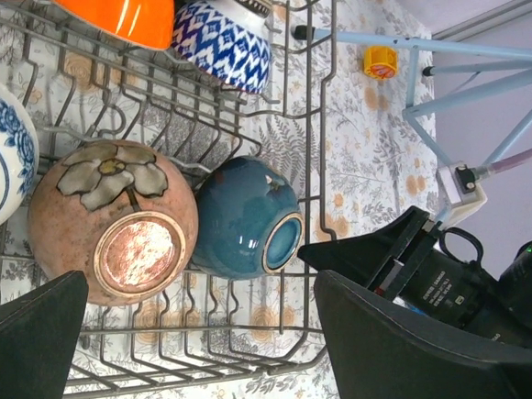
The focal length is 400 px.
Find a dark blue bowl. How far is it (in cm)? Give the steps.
Pixel: (250, 220)
Edges: (245, 279), (252, 158)
Size in the image = sqrt((252 - 245)**2 + (279 - 158)**2) = 121 px
Real size ~ 10.9 cm
Depth = focal length * real size / size in the image = 400 * 10.9 / 121 = 36.0 cm
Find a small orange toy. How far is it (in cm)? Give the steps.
Pixel: (380, 57)
Edges: (363, 62), (396, 62)
Size in the image = 396 - 363 = 33 px
Real size ~ 5.2 cm
Depth = focal length * real size / size in the image = 400 * 5.2 / 33 = 63.0 cm
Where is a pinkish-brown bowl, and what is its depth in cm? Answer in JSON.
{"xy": [113, 216], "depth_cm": 25.0}
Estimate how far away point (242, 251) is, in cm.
33.7
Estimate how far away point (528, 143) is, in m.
0.719
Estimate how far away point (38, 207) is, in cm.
26.3
